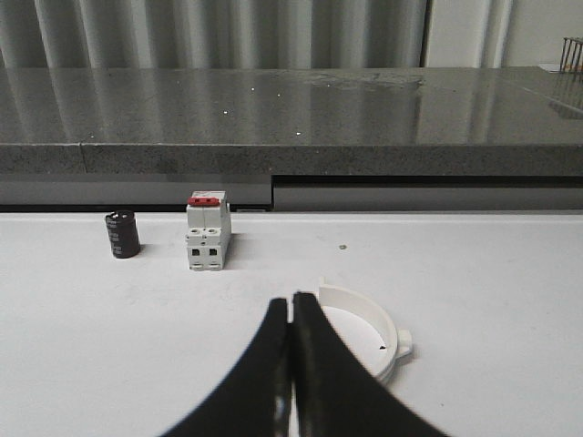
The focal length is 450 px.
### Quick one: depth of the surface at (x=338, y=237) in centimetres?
The estimated depth of the surface at (x=338, y=237) from the camera is 53.2 centimeters.

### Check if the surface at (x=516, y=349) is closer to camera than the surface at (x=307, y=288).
yes

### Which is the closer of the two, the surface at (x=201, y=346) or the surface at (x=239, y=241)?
Of the surface at (x=201, y=346) and the surface at (x=239, y=241), the lower depth value goes to the surface at (x=201, y=346).

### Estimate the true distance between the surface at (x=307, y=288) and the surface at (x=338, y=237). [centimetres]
Straight-line distance, the surface at (x=307, y=288) to the surface at (x=338, y=237): 10.8 centimeters.

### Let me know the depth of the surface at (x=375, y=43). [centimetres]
The surface at (x=375, y=43) lies at roughly 104.9 centimeters from the camera.

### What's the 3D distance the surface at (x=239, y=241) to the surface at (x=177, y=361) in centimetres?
The Euclidean distance from the surface at (x=239, y=241) to the surface at (x=177, y=361) measures 19.0 centimeters.

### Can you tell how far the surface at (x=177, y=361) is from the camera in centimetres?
The surface at (x=177, y=361) has a depth from the camera of 35.5 centimeters.

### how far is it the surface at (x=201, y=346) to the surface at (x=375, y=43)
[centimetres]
In the real scene, the surface at (x=201, y=346) and the surface at (x=375, y=43) are separated by 88.5 centimeters, point to point.

